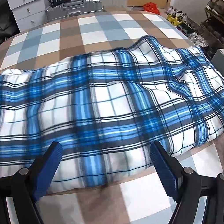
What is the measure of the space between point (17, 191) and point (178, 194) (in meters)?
0.09

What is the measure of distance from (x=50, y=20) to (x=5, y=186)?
3.661ft

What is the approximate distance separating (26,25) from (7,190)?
1390mm

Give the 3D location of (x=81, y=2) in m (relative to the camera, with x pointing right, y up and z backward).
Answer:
(-0.231, 0.848, -0.767)

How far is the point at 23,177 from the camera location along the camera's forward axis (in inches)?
2.58

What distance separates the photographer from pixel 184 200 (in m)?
0.05

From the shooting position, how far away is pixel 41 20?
0.90 metres

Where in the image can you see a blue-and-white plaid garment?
(106,95)

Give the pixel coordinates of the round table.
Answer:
(97,24)

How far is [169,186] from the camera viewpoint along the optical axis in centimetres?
7.1

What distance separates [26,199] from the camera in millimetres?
50

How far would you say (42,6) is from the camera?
0.78 meters

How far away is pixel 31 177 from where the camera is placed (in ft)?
0.22

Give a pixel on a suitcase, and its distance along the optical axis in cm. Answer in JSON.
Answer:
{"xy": [73, 7], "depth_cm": 77.0}

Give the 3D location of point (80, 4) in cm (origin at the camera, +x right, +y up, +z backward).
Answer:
(-23.3, 83.2, -77.5)

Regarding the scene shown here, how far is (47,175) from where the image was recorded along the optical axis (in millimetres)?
81
